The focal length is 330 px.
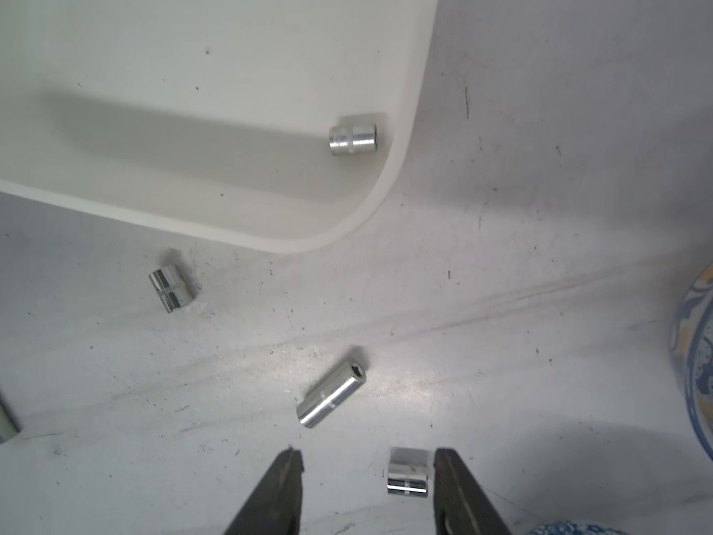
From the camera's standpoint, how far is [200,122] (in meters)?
0.200

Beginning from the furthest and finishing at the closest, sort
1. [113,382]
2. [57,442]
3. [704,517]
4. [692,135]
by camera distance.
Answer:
[57,442] > [113,382] > [704,517] > [692,135]

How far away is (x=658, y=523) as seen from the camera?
191 mm

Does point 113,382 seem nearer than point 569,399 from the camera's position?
No

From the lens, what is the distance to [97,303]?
238 mm

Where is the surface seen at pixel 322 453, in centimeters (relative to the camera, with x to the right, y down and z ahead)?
(-2.3, 11.9, 22.6)

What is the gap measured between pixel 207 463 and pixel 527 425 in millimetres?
222

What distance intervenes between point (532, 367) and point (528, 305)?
0.115 ft

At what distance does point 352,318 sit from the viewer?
20.6cm

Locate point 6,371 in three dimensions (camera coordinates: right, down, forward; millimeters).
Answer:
(-268, 74, 264)

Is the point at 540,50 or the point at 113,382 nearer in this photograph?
the point at 540,50

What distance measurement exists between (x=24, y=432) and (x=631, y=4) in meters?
0.473

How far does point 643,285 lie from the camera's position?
0.172 m

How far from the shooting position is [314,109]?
185 mm

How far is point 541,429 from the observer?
0.195 metres

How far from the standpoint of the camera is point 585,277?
0.177 meters

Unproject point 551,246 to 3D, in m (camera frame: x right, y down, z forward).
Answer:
(0.106, -0.010, 0.177)

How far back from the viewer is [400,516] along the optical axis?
223mm

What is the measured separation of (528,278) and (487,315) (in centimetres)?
3.0

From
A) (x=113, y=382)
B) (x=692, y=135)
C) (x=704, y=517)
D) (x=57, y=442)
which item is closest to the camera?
(x=692, y=135)

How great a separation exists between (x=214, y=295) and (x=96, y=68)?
0.141m

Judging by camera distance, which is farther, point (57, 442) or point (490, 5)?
point (57, 442)

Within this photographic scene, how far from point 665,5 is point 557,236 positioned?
0.105 meters
